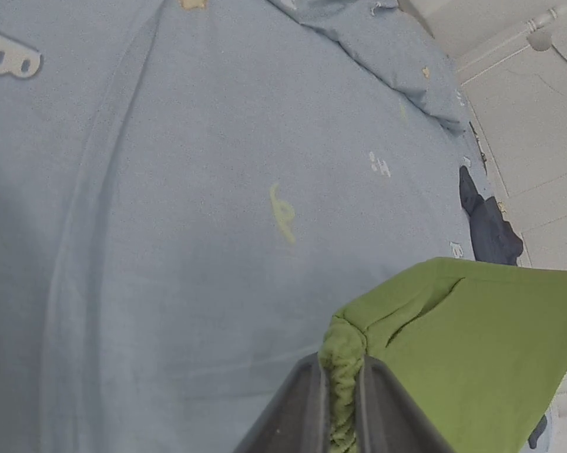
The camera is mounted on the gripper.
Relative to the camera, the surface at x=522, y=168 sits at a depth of 82.4 cm.
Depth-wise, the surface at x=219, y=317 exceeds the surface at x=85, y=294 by 4.4 cm.
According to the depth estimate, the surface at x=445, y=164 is 59.9 cm from the camera.
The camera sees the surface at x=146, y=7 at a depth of 22.2 cm.
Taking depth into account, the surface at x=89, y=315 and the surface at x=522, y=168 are 115.4 cm apart.
